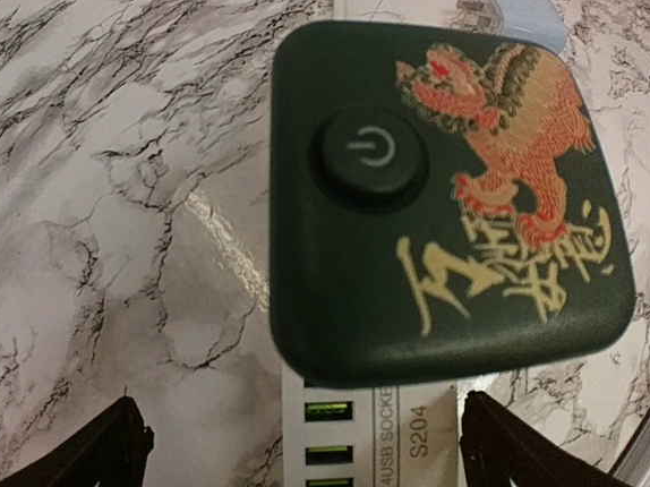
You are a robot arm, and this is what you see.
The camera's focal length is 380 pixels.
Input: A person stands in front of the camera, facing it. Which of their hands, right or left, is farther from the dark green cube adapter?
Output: Right
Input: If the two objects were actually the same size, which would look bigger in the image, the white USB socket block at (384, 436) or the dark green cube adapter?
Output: The dark green cube adapter
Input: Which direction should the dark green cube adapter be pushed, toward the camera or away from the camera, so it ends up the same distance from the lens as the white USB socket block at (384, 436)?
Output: Away from the camera
